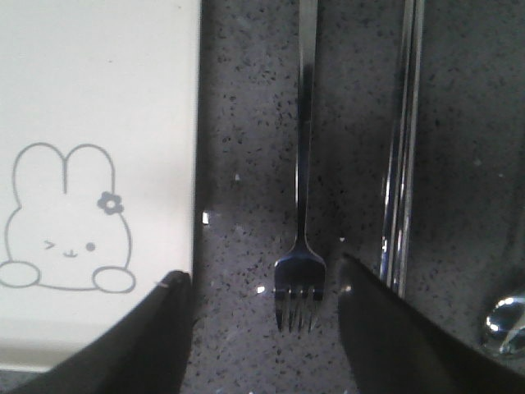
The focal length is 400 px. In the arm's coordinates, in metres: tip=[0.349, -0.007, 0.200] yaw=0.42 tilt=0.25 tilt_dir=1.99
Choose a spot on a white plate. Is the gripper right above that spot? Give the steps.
White plate: at (99, 74)
Going straight down, the gripper lands at: (268, 236)
Error right in the image ≈ -0.074 m
Error up in the image ≈ 0.077 m
Image right, in the arm's axes = (cos(yaw), sin(yaw)) = (cos(0.42), sin(0.42)) = (0.913, 0.408)
Image up, in the arm's axes = (-sin(yaw), cos(yaw)) = (-0.408, 0.913)
Move = error right × image right + error up × image up = -0.074 × (0.913, 0.408) + 0.077 × (-0.408, 0.913) = (-0.099, 0.040) m
New position = tip + move = (0.349, -0.007) + (-0.099, 0.040) = (0.250, 0.033) m
Length of the move = √((-0.099)² + 0.040²) = 0.107 m
Lined up (within 0.02 m)? 0.107 ≥ 0.02, so no
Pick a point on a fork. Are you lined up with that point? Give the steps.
Fork: at (299, 270)
Going straight down, the gripper lands at: (268, 236)
Error right in the image ≈ 0.015 m
Error up in the image ≈ -0.015 m
Image right, in the arm's axes = (cos(yaw), sin(yaw)) = (cos(0.42), sin(0.42)) = (0.913, 0.408)
Image up, in the arm's axes = (-sin(yaw), cos(yaw)) = (-0.408, 0.913)
Move = error right × image right + error up × image up = 0.015 × (0.913, 0.408) + (-0.015) × (-0.408, 0.913) = (0.020, -0.008) m
New position = tip + move = (0.349, -0.007) + (0.020, -0.008) = (0.369, -0.015) m
Length of the move = √(0.020² + (-0.008)²) = 0.022 m
Lined up (within 0.02 m)? 0.022 ≥ 0.02, so no
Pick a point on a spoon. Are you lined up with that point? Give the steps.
Spoon: at (504, 327)
Going straight down, the gripper lands at: (268, 236)
Error right in the image ≈ 0.114 m
Error up in the image ≈ -0.048 m
Image right, in the arm's axes = (cos(yaw), sin(yaw)) = (cos(0.42), sin(0.42)) = (0.913, 0.408)
Image up, in the arm's axes = (-sin(yaw), cos(yaw)) = (-0.408, 0.913)
Move = error right × image right + error up × image up = 0.114 × (0.913, 0.408) + (-0.048) × (-0.408, 0.913) = (0.124, 0.003) m
New position = tip + move = (0.349, -0.007) + (0.124, 0.003) = (0.473, -0.004) m
Length of the move = √(0.124² + 0.003²) = 0.124 m
Lined up (within 0.02 m)? 0.124 ≥ 0.02, so no
